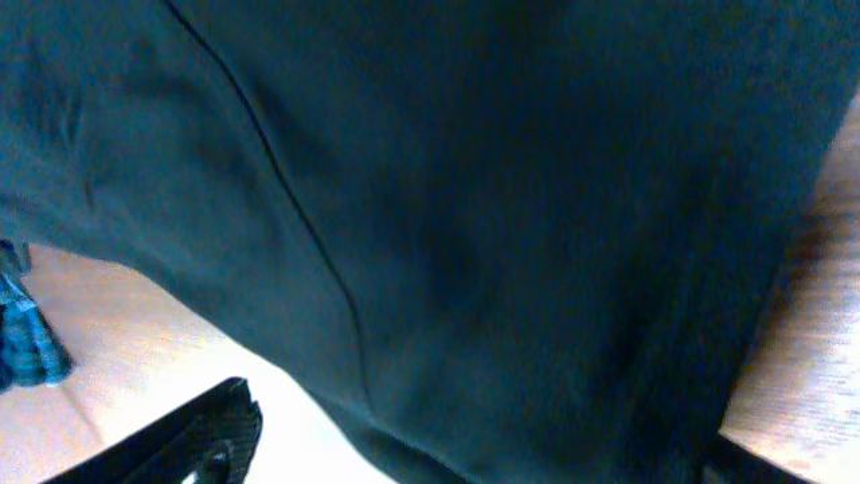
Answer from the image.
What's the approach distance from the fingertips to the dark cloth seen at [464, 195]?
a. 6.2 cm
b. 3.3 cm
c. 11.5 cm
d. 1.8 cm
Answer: d. 1.8 cm
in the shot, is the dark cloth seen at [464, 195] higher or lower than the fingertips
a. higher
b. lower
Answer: a. higher
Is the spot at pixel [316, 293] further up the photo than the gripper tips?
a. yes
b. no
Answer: a. yes
